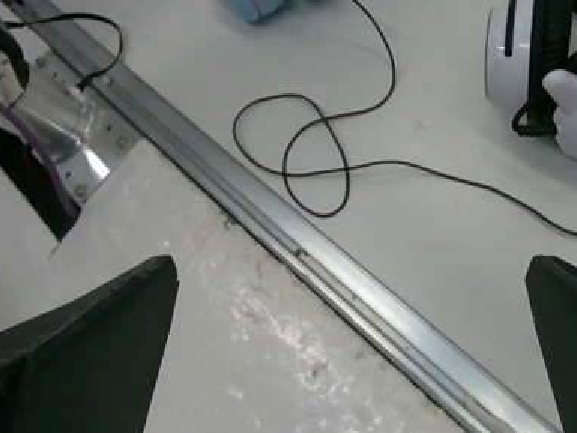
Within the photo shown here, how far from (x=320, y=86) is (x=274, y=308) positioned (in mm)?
195

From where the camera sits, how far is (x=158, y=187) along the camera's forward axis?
552mm

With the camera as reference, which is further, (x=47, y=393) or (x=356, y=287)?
(x=356, y=287)

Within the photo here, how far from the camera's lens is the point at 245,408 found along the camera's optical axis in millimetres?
448

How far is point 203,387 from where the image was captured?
0.468 m

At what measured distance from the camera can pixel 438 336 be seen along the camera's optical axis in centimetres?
40.8

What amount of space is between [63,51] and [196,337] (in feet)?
1.257

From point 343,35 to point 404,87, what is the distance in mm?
86

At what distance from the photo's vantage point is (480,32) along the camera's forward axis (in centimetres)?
46.3

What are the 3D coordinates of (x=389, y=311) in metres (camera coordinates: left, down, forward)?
(-0.074, 0.069, 0.428)

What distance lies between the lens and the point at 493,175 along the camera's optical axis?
0.423 m

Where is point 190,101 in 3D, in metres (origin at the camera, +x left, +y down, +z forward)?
(0.093, -0.111, 0.576)

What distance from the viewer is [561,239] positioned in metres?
0.390

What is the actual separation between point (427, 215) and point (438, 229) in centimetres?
1.3

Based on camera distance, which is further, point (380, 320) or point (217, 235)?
point (217, 235)

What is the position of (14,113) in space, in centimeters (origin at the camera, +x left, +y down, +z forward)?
(24.3, -9.3, 54.9)

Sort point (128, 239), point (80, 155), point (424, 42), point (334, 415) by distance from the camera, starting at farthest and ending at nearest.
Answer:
point (80, 155), point (128, 239), point (424, 42), point (334, 415)

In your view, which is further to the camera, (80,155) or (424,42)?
(80,155)

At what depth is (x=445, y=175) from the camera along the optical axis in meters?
0.439

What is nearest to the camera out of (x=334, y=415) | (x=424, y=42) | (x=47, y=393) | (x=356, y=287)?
(x=47, y=393)

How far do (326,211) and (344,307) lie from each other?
0.080 metres

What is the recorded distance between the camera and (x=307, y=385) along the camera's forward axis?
433 mm

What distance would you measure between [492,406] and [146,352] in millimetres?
310
